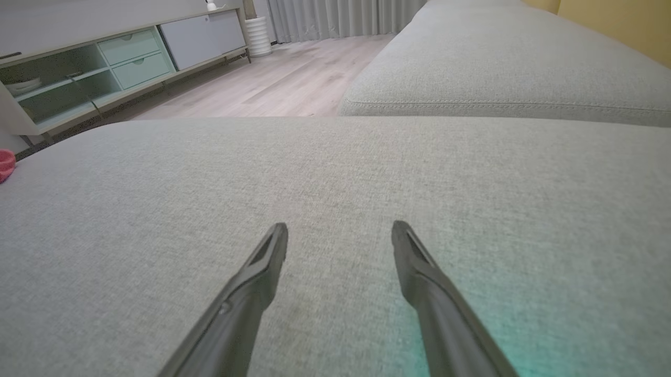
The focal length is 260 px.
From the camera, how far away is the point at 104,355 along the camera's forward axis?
0.101 metres

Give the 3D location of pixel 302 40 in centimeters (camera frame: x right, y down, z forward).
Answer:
(-45.3, -226.5, 342.1)

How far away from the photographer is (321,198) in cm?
15.6

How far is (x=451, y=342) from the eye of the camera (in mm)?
61

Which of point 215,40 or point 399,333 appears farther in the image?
point 215,40

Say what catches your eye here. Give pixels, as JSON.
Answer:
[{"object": "garment", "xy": [6, 163]}]

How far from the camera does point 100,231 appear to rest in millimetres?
164

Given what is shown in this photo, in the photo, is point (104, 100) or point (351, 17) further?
point (351, 17)

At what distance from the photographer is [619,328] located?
0.274ft

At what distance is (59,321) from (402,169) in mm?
201

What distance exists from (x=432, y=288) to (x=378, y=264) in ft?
0.139

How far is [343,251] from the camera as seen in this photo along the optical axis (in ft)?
0.405

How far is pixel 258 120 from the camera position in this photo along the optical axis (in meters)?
0.303

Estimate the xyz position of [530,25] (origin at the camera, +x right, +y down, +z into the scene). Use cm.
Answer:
(47.1, -44.8, 60.1)

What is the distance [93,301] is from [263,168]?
12.4 centimetres

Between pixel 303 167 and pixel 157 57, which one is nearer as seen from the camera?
pixel 303 167

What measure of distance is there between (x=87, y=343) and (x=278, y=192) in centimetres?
11.6

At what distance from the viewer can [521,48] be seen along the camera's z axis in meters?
0.435
